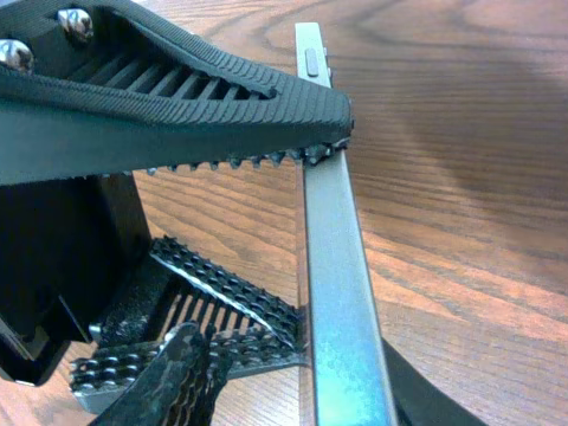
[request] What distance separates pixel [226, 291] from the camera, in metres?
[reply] 0.145 metres.
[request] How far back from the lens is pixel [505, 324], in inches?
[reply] 9.6 inches.
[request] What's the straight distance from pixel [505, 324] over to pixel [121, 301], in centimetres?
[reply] 22.4 centimetres.
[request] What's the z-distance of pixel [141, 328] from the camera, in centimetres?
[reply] 13.2 centimetres.
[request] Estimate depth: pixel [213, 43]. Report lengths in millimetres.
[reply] 464 millimetres.
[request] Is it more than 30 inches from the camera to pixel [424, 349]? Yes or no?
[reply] No.
